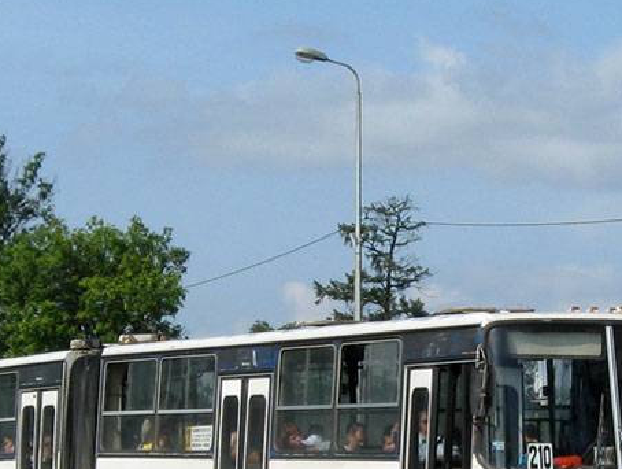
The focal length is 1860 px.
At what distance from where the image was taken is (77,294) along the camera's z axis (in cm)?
7472

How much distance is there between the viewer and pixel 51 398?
21237 mm

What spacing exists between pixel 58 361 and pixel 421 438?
24.5ft

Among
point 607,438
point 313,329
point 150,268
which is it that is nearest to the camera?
point 607,438

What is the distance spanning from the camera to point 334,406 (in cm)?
1613

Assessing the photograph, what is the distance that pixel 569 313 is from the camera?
47.0 ft

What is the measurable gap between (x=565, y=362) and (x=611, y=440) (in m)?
0.69

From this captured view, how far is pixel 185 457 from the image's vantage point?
60.3 feet

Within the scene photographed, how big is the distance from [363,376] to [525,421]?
219 cm

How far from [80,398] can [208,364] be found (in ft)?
9.66

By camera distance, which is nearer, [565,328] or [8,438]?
[565,328]

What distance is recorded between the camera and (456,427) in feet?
47.0

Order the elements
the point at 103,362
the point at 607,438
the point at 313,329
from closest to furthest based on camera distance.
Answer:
the point at 607,438 → the point at 313,329 → the point at 103,362

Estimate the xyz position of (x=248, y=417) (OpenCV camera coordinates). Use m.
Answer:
(-0.59, 1.72, 17.48)

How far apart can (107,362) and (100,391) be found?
1.09 ft

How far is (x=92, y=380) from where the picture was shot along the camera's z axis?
20.6 metres

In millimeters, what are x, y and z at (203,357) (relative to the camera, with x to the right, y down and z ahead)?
(-1065, 1216, 18431)

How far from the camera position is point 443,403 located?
1458 centimetres

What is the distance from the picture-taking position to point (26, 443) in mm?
21636

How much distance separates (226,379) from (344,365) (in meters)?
2.19

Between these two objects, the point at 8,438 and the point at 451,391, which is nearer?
the point at 451,391

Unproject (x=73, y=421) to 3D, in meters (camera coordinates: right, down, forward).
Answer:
(-2.64, 2.08, 20.71)

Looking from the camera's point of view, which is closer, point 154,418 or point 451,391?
point 451,391
